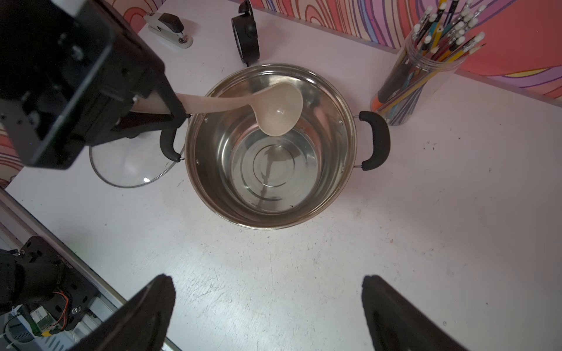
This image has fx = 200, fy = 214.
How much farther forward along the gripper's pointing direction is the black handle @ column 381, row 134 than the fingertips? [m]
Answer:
0.212
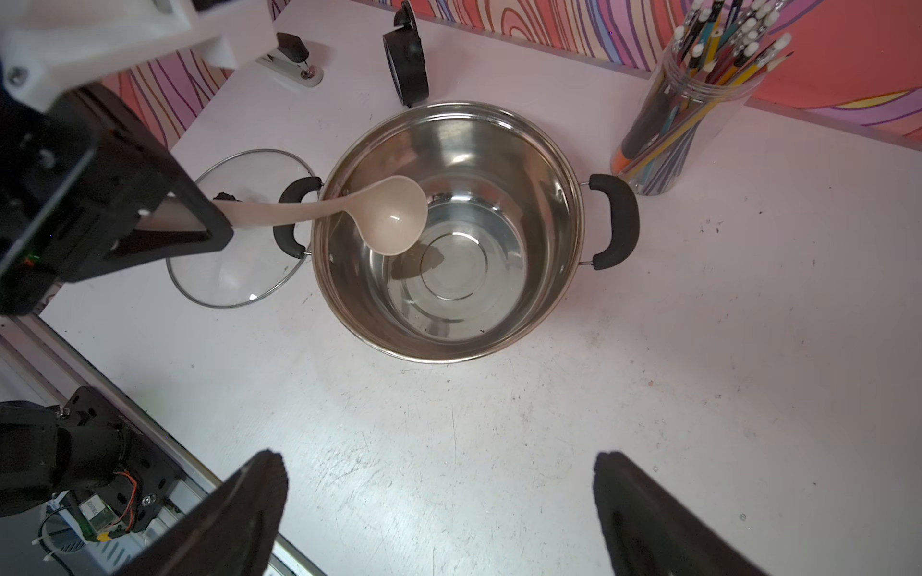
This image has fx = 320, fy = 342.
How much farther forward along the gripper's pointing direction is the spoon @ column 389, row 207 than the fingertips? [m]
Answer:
0.321
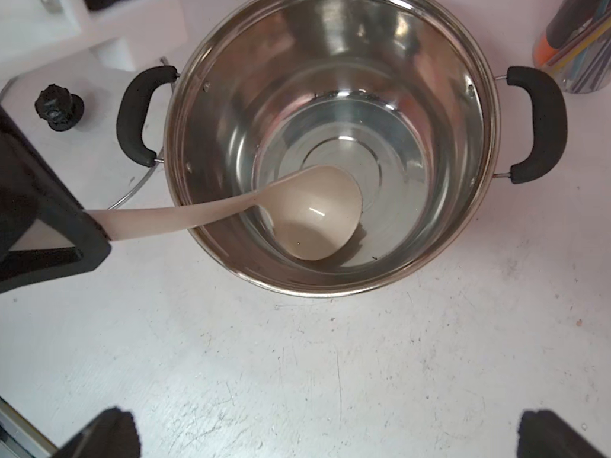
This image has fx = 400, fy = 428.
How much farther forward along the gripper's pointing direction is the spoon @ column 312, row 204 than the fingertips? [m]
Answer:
0.272
